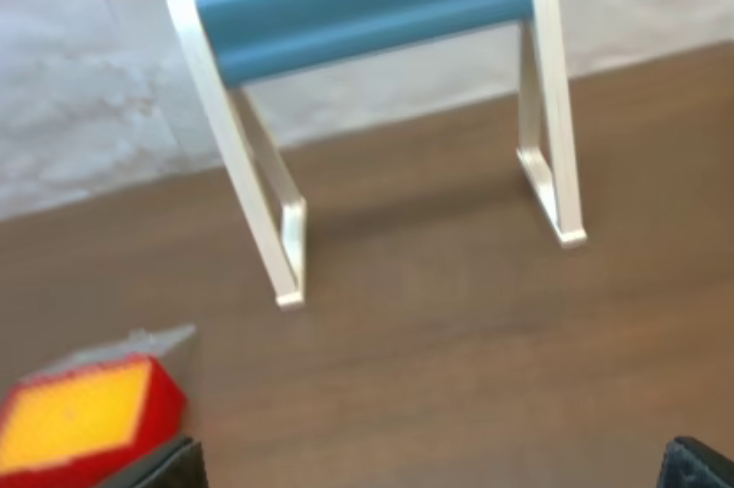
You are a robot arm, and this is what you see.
the stand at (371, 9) from fingertips, gripper axes: Left by 5.4 centimeters; up by 3.8 centimeters; forward by 41.6 centimeters.
the tip box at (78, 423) camera distance: 43.9 centimeters.
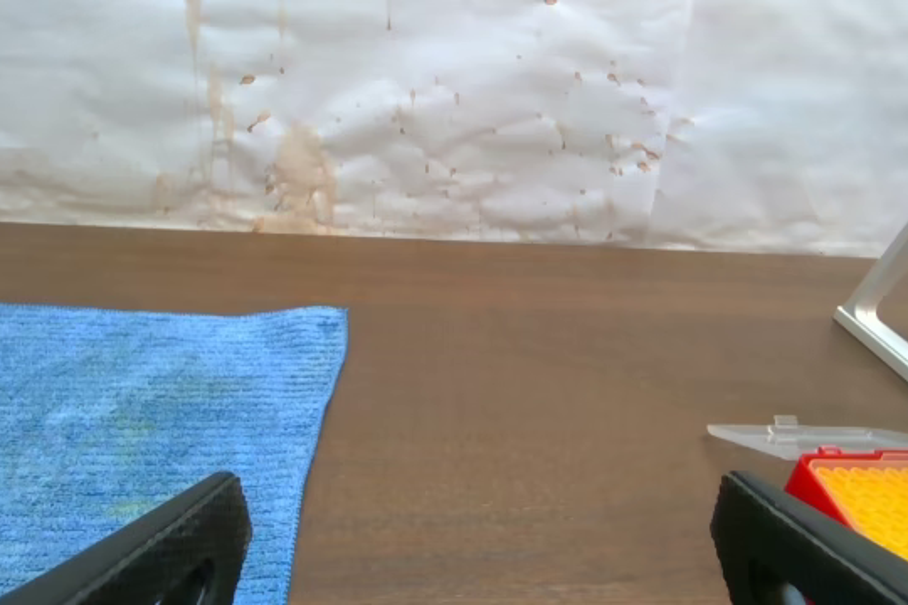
the cloth at (111, 422) camera distance: 33.1 centimeters.
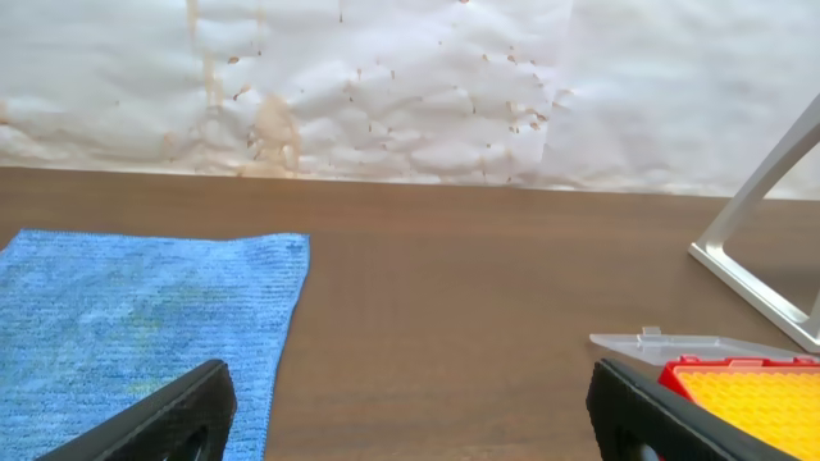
the cloth at (142, 325) camera distance: 32.9 centimeters.
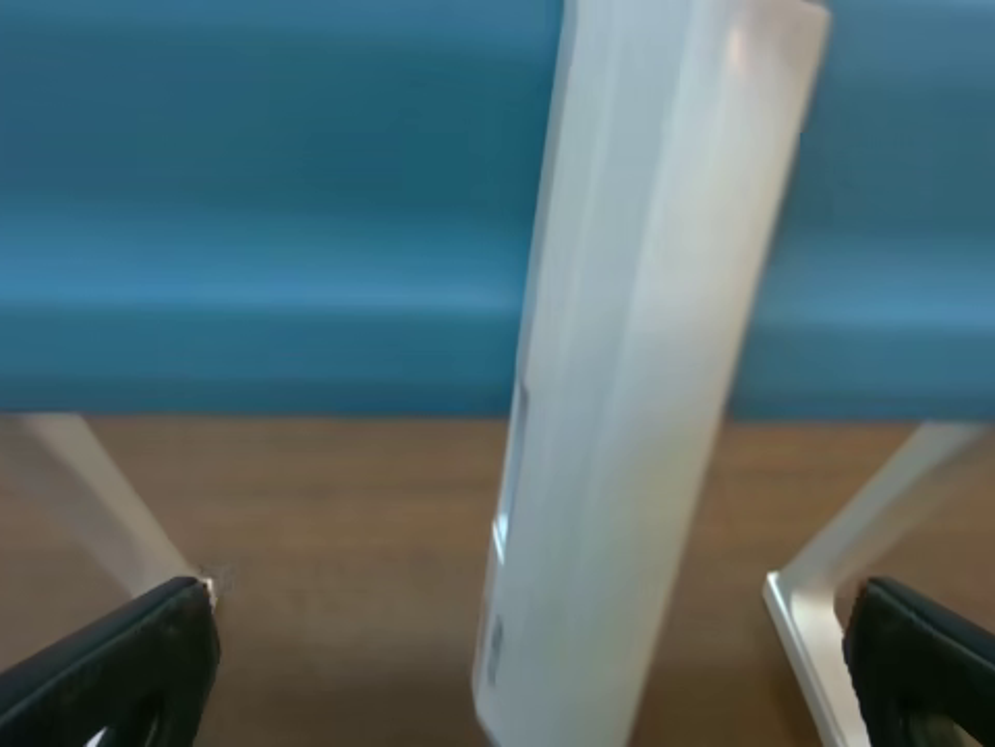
the white pipette at (639, 353) camera distance: 9.8 centimeters.
